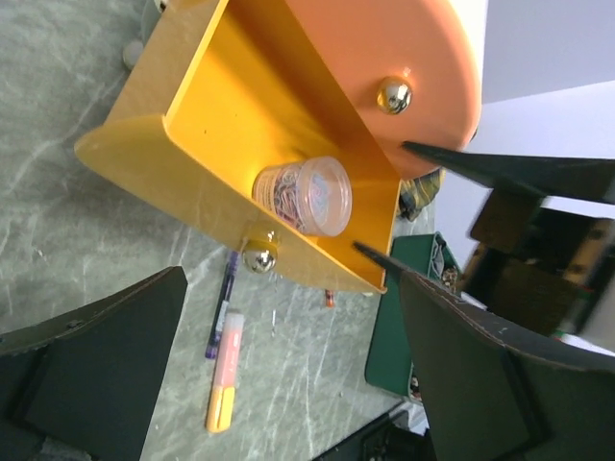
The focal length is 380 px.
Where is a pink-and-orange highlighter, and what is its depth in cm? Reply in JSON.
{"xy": [223, 391], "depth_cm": 37.5}
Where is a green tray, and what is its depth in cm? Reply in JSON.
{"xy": [389, 359], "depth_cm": 62.9}
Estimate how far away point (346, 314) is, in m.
0.60
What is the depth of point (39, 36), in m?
0.26
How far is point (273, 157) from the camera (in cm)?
30.7
